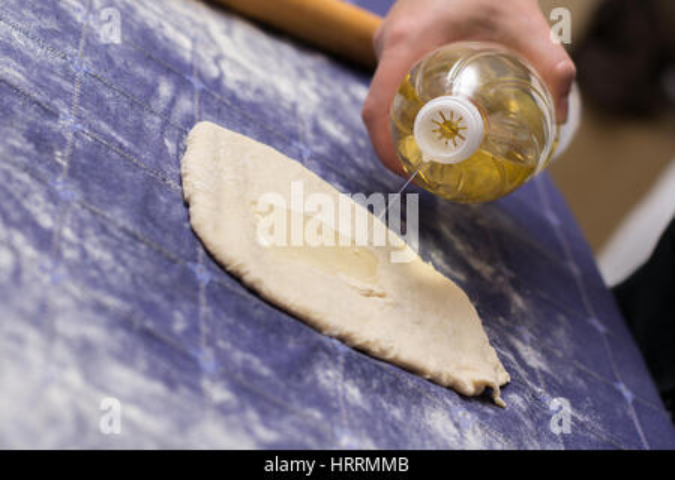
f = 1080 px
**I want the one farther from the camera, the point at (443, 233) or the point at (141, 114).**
The farther one is the point at (443, 233).

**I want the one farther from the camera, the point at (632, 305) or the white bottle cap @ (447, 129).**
The farther one is the point at (632, 305).

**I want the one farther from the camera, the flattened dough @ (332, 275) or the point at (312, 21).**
The farther one is the point at (312, 21).

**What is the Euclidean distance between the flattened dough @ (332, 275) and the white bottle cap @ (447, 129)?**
roughly 3.4 in

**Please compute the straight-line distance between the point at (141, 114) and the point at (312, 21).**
Approximately 8.5 in.

